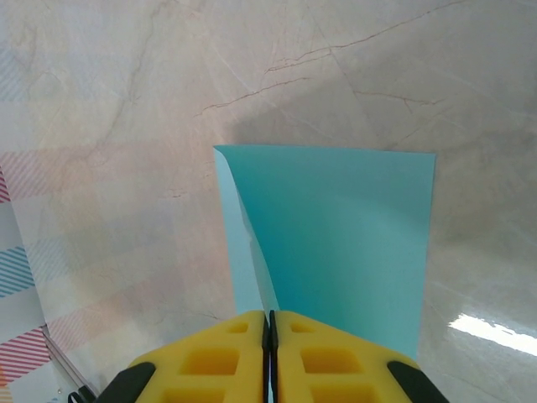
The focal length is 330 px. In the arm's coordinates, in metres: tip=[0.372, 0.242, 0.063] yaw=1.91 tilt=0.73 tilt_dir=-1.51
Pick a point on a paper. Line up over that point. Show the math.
Paper: pixel (352, 235)
Spot straight below the gripper: (352, 264)
Error right in the image ~ -0.001 m
Error up in the image ~ 0.012 m
Image right, in the arm's axes = (cos(yaw), sin(yaw)) = (cos(1.91), sin(1.91)) = (-0.333, 0.943)
Image up, in the arm's axes = (-sin(yaw), cos(yaw)) = (-0.943, -0.333)
Move = error right * image right + error up * image up = -0.001 * (-0.333, 0.943) + 0.012 * (-0.943, -0.333) = (-0.011, -0.005) m
Goal = tip + move = (0.372, 0.242) + (-0.011, -0.005) = (0.361, 0.237) m
Distance to move = sqrt((-0.011)**2 + (-0.005)**2) = 0.012 m
Lined up already (within 0.02 m)? 0.012 < 0.02, so yes
